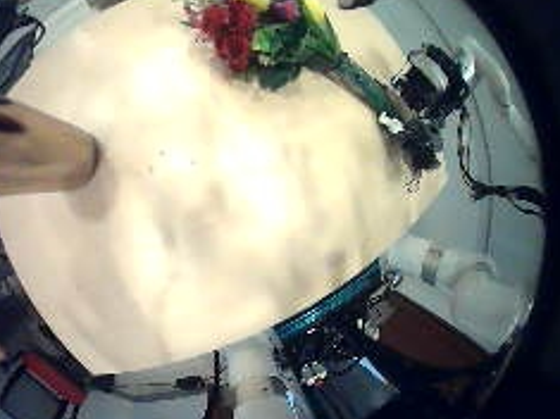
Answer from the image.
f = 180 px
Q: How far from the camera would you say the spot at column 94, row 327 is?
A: About 17.6cm
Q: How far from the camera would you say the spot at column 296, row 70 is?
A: About 22.1cm
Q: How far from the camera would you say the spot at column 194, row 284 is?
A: About 25.2cm
